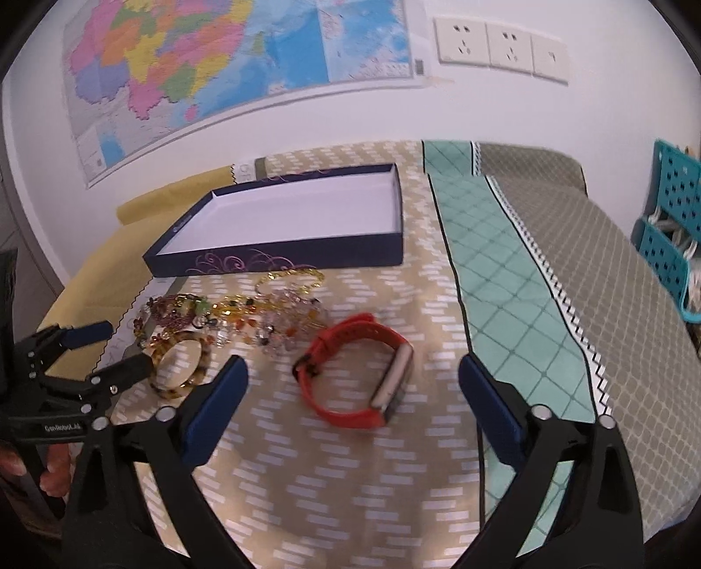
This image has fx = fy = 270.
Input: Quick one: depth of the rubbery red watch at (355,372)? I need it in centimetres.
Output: That's 15.9 centimetres.
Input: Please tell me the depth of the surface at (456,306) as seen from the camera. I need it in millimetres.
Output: 183 millimetres or so.
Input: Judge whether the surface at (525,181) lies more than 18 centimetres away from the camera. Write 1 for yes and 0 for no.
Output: 1
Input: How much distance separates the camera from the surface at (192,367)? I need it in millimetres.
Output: Depth: 175 millimetres.
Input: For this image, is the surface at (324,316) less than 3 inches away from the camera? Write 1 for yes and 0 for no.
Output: 0
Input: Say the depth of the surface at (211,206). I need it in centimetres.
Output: It's about 38.6 centimetres away.
